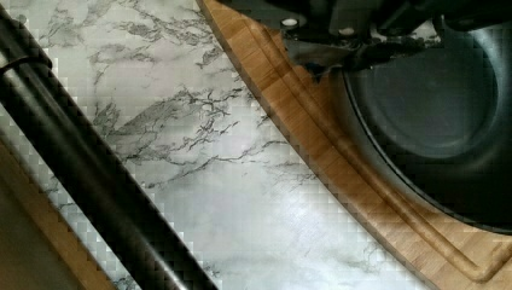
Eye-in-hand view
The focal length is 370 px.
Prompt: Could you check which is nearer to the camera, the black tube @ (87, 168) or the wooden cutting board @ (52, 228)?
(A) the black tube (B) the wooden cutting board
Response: (A) the black tube

